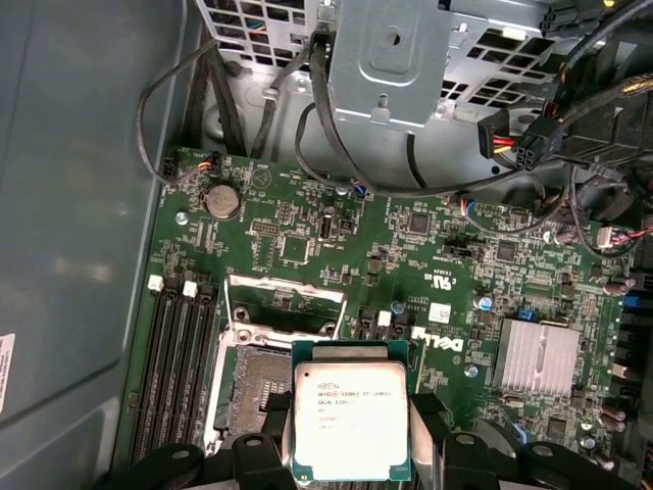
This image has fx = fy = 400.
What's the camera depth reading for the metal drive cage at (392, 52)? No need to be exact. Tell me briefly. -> Maybe 7 inches.
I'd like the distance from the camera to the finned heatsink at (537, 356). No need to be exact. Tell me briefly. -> It's roughly 10 inches from the lens.
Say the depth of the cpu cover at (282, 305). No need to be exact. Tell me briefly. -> 10 inches, roughly.
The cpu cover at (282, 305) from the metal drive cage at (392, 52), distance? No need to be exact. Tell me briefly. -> I'd say 6 inches.
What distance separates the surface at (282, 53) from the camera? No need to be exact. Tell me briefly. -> Close to 9 inches.
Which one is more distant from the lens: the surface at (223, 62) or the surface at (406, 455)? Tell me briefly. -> That would be the surface at (223, 62).
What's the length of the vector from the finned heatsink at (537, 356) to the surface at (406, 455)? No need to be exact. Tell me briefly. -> Roughly 6 inches.
